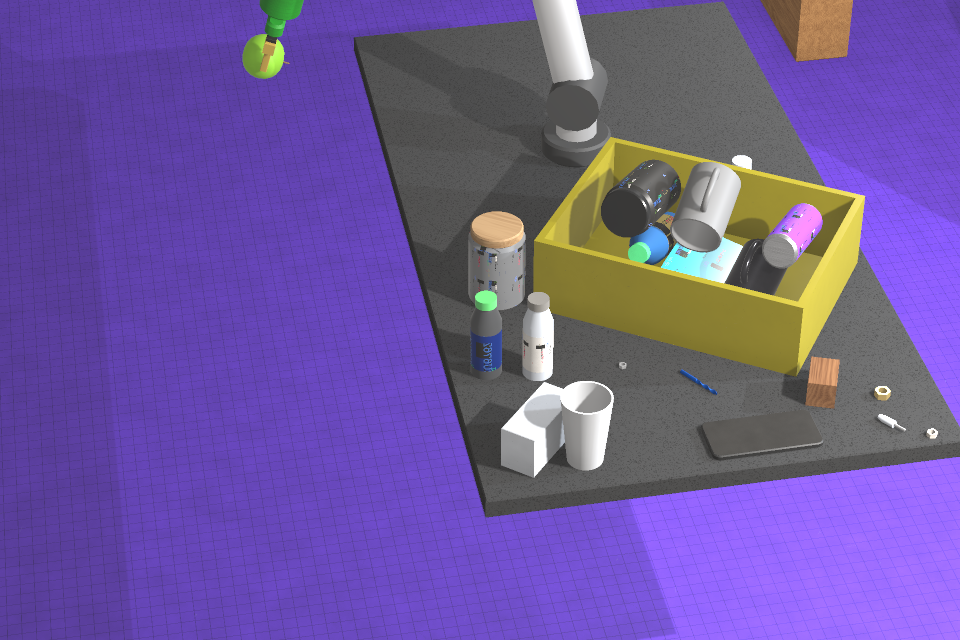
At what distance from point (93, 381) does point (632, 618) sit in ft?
3.820

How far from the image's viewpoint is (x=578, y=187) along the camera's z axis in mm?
3352

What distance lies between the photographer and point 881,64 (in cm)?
518.3

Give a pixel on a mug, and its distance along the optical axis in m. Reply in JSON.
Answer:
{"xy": [705, 207], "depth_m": 3.267}

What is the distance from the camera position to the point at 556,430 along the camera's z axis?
3.033 meters

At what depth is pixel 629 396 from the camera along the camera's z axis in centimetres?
315.2

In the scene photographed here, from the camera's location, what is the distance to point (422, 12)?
538.1 centimetres

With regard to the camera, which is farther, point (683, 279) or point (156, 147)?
point (156, 147)

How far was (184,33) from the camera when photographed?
5.306m

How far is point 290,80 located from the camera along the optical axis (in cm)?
513.6

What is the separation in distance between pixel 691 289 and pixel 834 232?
319 mm

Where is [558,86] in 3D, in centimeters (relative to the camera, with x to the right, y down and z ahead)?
(12.2, -36.3, 353.9)

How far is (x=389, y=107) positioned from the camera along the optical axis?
3759mm

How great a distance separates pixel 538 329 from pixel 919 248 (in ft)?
5.553

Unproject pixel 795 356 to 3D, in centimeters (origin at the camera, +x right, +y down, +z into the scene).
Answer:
(43.9, 5.1, 316.6)

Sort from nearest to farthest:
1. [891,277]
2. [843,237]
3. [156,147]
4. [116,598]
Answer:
[843,237]
[116,598]
[891,277]
[156,147]

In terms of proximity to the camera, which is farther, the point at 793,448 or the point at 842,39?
the point at 842,39

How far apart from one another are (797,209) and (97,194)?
194.5cm
